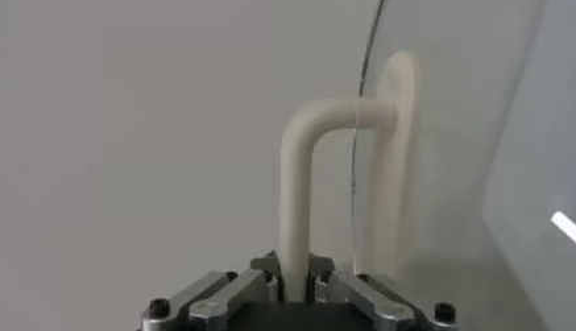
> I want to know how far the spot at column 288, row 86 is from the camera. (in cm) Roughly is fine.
58 centimeters
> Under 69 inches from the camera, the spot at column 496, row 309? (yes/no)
Yes
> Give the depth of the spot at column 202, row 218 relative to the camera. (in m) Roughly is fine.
0.71 meters
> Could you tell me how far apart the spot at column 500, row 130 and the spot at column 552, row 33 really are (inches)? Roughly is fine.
6 inches
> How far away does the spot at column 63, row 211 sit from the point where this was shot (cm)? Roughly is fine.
69 centimeters
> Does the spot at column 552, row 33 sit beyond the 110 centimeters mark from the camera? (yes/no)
No
